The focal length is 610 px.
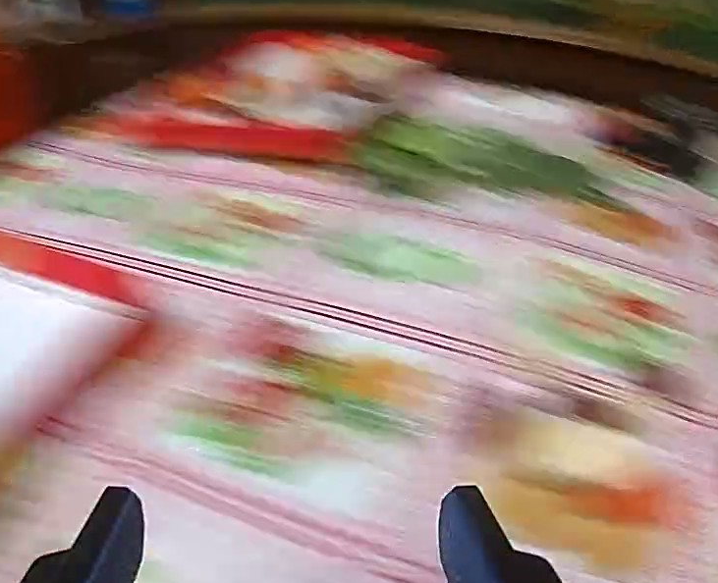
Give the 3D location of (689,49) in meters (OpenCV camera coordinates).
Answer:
(0.636, -0.468, 0.963)

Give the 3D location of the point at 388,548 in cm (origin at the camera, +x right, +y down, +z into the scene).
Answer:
(1.0, 7.8, 17.3)

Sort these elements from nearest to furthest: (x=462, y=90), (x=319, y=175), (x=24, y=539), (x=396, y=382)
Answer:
(x=24, y=539)
(x=396, y=382)
(x=319, y=175)
(x=462, y=90)

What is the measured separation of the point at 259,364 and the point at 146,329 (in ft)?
0.20

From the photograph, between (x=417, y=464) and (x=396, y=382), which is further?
(x=396, y=382)

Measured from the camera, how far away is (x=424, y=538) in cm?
17.6

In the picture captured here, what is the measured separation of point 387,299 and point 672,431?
0.14 metres

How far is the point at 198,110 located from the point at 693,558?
0.47 meters

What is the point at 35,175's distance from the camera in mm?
406

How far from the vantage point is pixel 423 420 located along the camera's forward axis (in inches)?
8.55

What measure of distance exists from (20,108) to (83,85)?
0.16m

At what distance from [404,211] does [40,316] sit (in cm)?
20.8

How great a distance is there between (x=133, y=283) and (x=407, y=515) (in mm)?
157

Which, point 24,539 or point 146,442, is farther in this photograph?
point 146,442

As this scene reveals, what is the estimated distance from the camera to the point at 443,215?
34.8 cm

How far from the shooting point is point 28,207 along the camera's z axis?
0.37 meters

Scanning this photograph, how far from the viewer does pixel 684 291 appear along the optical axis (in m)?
0.29

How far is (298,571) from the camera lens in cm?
16.5

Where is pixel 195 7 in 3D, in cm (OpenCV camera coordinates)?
(-34.3, -64.1, 120.7)

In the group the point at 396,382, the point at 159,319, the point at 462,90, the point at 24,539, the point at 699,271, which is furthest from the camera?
the point at 462,90

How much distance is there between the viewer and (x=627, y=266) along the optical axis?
30.9 cm

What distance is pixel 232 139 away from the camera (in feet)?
1.34
